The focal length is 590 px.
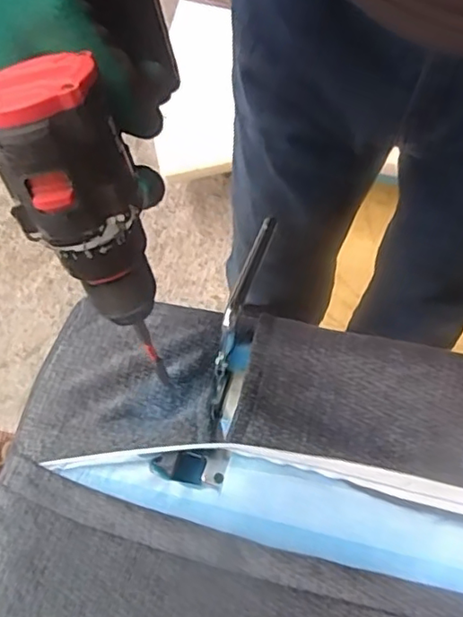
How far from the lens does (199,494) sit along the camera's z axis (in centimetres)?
41.0

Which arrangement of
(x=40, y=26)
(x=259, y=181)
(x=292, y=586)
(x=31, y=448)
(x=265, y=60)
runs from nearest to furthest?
(x=40, y=26) < (x=292, y=586) < (x=31, y=448) < (x=265, y=60) < (x=259, y=181)

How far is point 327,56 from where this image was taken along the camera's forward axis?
484 millimetres

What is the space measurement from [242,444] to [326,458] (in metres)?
0.060

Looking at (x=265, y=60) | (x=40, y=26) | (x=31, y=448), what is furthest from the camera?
(x=265, y=60)

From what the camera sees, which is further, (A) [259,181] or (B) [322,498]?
(A) [259,181]

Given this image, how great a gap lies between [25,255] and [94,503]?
1101 mm

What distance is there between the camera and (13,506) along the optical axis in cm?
40.4

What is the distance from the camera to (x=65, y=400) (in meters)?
0.442

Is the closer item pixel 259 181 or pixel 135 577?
pixel 135 577

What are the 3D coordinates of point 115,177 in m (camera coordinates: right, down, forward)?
(-0.053, -0.059, 0.276)

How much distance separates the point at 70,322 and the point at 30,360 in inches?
32.74

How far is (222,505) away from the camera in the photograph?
0.406m

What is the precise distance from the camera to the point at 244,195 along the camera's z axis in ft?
2.281

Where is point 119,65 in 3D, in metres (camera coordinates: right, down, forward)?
(-0.054, -0.116, 0.300)

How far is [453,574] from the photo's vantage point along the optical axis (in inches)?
14.97

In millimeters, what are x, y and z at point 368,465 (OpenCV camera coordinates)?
(97, 112, 408)

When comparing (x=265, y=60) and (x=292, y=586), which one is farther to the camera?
(x=265, y=60)

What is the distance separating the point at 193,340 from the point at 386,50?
260 millimetres

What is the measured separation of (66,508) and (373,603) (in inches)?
8.42

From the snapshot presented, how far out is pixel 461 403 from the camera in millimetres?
429

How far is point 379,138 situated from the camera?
0.500 meters

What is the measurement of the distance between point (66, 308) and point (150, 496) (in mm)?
1005
